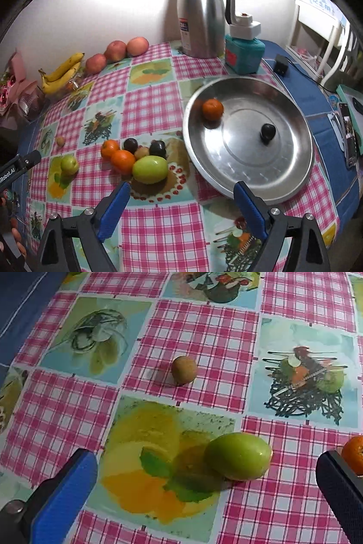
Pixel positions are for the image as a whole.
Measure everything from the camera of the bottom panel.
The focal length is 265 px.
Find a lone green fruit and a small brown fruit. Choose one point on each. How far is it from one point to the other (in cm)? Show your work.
Lone green fruit: pixel (237, 461), depth ≈ 18.9 cm
Small brown fruit: pixel (184, 370), depth ≈ 24.2 cm
Offset across the image ≈ 8.1 cm
Depth offset = 24.2 - 18.9 = 5.3 cm
Total distance = √(offset across the image² + depth offset²) = √(8.1² + 5.3²) = 9.7 cm
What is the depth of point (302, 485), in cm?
20.4
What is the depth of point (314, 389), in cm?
24.8
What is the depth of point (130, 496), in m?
0.205
